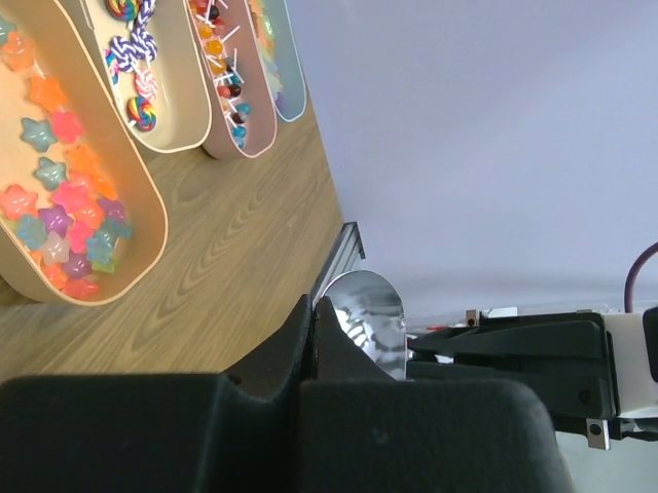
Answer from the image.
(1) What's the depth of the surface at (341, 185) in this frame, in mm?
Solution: Approximately 778 mm
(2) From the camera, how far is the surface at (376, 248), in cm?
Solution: Approximately 84.8 cm
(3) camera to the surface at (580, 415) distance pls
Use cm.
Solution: Approximately 21.8 cm
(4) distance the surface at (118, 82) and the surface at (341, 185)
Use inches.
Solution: Approximately 19.9 in
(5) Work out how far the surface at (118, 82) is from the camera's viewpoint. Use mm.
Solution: Approximately 307 mm
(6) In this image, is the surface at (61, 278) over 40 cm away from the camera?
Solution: No
